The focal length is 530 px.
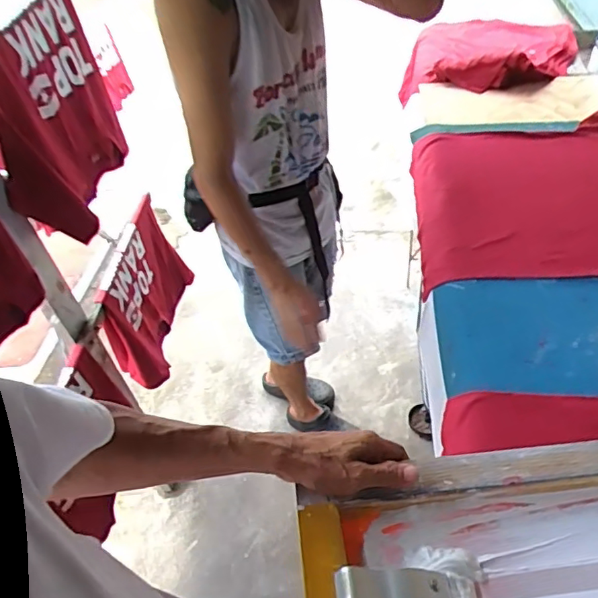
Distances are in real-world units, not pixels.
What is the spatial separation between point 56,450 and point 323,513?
25.5cm

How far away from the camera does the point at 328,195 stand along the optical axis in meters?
1.146

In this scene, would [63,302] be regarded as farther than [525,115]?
No

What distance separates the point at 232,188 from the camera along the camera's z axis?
106.9cm

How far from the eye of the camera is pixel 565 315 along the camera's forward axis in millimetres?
831

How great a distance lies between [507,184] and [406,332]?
3.274ft

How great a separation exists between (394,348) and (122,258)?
1074 millimetres

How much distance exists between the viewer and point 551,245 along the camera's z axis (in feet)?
3.148

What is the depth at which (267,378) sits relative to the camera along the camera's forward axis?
1.899 meters

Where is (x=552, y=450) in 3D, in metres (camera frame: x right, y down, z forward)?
(0.272, 0.162, 0.544)

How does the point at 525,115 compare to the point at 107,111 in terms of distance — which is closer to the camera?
the point at 107,111

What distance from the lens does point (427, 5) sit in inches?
46.64

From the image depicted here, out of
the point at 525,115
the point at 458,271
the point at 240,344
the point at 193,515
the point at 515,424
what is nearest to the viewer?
the point at 515,424

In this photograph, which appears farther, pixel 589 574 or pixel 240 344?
pixel 240 344

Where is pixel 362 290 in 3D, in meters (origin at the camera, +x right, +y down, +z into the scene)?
(0.265, -0.032, 2.203)

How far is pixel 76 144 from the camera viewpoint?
1131mm

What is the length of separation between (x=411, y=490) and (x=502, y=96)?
4.207 ft

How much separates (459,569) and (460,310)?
0.486 m

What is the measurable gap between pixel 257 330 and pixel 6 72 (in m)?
0.718

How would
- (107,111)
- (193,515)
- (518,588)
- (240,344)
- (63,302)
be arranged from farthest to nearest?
1. (240,344)
2. (193,515)
3. (107,111)
4. (63,302)
5. (518,588)

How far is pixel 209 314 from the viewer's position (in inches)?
86.89

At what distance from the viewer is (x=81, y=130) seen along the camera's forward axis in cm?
115.2

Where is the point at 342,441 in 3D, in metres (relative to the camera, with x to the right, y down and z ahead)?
(0.044, 0.142, 0.521)
